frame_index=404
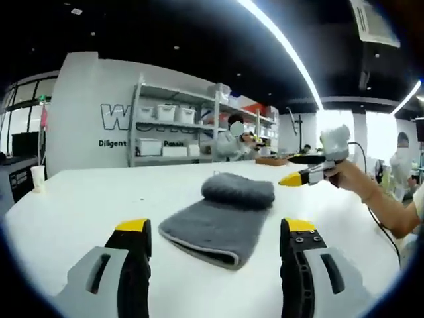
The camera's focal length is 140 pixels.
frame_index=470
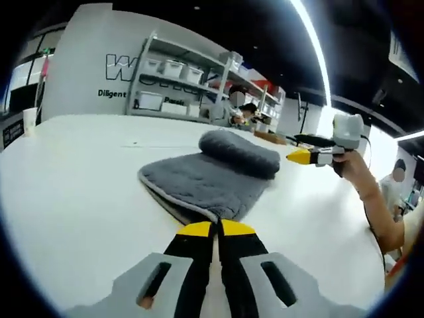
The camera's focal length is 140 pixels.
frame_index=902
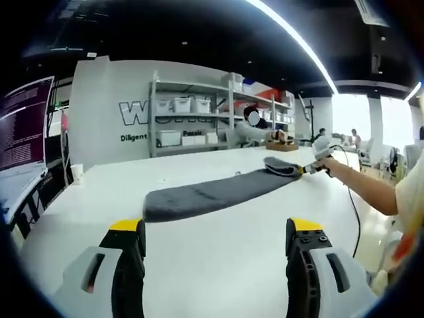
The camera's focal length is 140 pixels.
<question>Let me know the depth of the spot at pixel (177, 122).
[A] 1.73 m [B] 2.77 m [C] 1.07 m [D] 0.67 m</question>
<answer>B</answer>
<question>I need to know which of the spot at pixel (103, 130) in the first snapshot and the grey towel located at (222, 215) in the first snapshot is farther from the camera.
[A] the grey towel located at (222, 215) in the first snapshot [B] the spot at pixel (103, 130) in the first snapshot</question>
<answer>B</answer>
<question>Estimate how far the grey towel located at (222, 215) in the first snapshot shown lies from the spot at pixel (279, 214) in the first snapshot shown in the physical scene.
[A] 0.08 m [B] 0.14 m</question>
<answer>B</answer>
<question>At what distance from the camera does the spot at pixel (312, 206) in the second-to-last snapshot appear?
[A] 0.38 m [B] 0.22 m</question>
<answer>B</answer>
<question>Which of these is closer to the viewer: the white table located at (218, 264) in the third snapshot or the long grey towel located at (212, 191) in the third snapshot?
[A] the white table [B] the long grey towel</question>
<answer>A</answer>
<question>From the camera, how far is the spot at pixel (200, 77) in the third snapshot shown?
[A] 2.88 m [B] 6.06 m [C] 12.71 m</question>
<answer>A</answer>
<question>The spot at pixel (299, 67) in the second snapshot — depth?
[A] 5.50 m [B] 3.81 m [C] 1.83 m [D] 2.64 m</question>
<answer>D</answer>
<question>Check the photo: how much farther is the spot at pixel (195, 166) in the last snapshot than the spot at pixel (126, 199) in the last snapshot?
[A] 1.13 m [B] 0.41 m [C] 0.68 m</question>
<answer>B</answer>
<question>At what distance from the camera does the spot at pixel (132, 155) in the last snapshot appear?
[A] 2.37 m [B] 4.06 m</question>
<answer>A</answer>
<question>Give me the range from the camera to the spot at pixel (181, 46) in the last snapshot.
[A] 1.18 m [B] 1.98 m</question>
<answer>B</answer>
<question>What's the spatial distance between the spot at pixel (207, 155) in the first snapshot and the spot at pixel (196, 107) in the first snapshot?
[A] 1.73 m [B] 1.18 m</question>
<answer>B</answer>
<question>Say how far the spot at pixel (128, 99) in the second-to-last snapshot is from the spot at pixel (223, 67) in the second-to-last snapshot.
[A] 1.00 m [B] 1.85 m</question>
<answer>B</answer>
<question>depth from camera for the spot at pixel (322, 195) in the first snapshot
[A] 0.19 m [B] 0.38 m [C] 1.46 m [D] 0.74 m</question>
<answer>B</answer>
